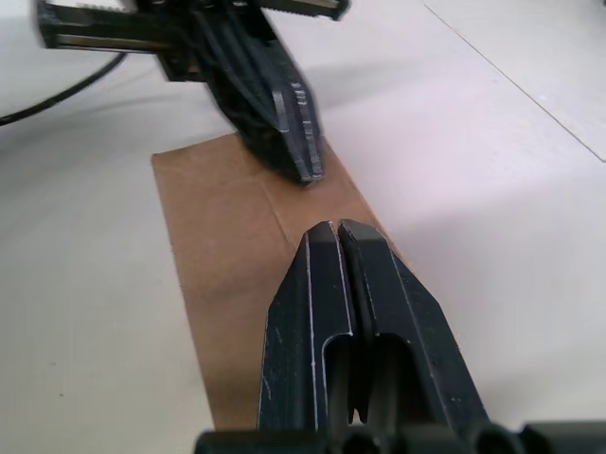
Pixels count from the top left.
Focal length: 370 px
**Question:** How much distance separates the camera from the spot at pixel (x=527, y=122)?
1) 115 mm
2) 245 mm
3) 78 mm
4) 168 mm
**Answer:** 2

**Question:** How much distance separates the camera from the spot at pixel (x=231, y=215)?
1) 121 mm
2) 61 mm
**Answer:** 1

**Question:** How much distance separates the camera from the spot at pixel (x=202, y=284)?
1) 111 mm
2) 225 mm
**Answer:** 1

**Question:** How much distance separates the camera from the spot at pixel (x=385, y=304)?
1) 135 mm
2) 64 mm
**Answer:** 2

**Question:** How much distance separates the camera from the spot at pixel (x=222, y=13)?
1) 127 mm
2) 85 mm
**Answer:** 1

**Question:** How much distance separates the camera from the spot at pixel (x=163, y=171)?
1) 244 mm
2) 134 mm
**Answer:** 2

